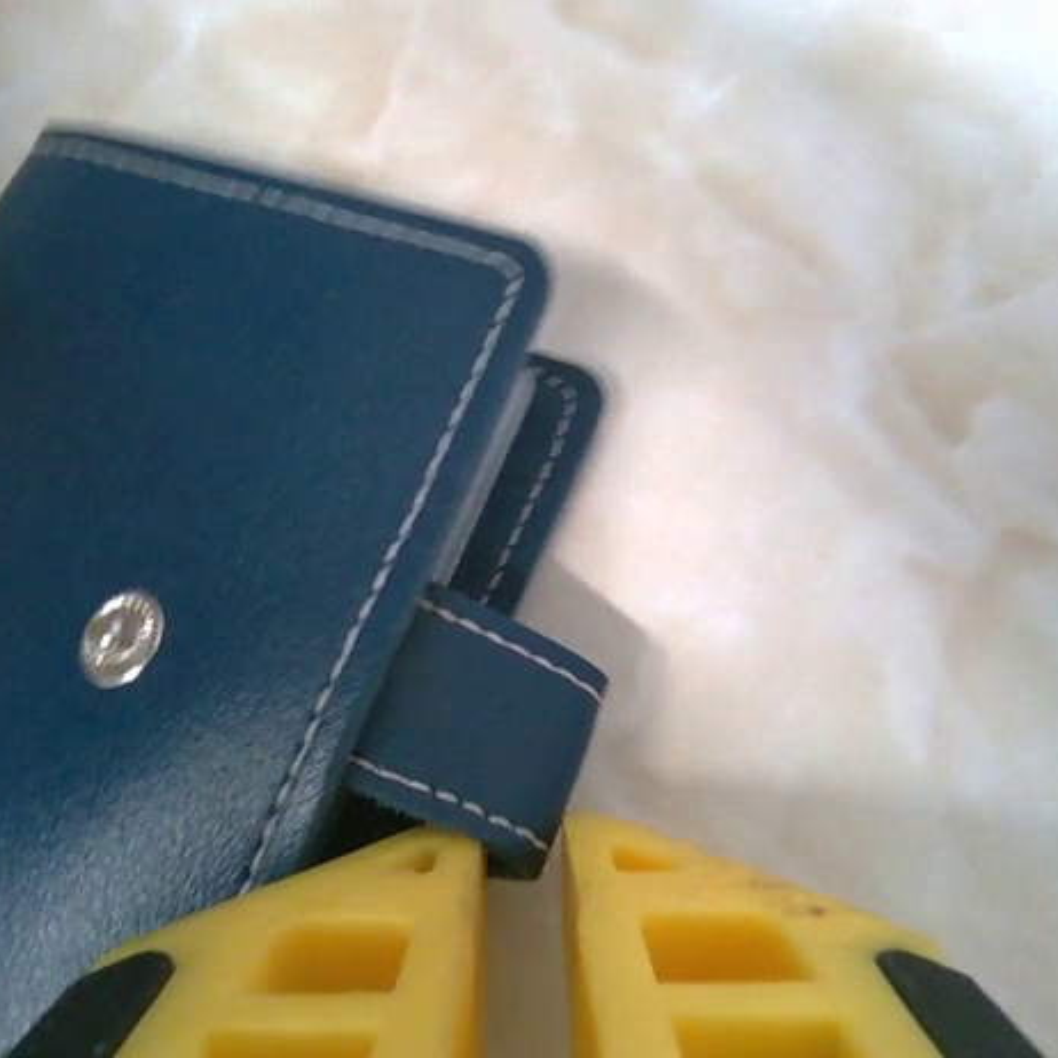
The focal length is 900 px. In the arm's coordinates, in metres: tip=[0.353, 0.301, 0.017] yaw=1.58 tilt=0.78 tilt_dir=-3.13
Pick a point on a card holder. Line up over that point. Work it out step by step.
Card holder: at (149, 635)
Where the gripper would land: (530, 858)
Gap right in the picture ≈ -0.036 m
Gap up in the picture ≈ 0.020 m
Picture right, in the arm's axes = (cos(yaw), sin(yaw)) = (cos(1.58), sin(1.58)) = (-0.009, 1.000)
Picture up, in the arm's axes = (-sin(yaw), cos(yaw)) = (-1.000, -0.009)
Move = gap right × picture right + gap up × picture up = -0.036 × (-0.009, 1.000) + 0.020 × (-1.000, -0.009) = (-0.020, -0.036) m
New position = tip + move = (0.353, 0.301) + (-0.020, -0.036) = (0.333, 0.265) m
Distance to move = √((-0.020)² + (-0.036)²) = 0.041 m
Lined up to begin with (within 0.02 m)? 0.041 ≥ 0.02, so no
